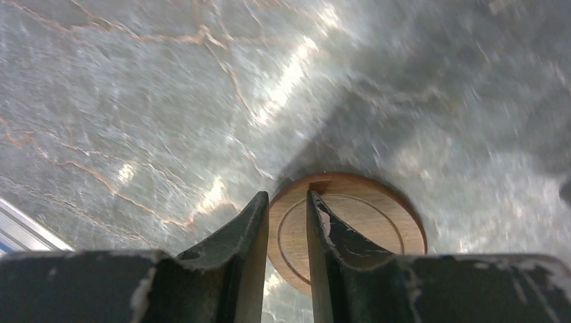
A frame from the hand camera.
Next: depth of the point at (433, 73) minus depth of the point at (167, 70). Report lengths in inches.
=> -1.3
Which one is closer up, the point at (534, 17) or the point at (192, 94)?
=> point at (534, 17)
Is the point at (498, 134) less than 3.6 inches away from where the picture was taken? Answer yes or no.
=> No
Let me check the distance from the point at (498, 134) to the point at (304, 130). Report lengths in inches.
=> 3.3
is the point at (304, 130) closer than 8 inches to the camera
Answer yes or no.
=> Yes
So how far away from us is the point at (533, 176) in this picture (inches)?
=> 4.9
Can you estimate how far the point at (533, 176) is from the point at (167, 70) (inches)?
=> 7.1
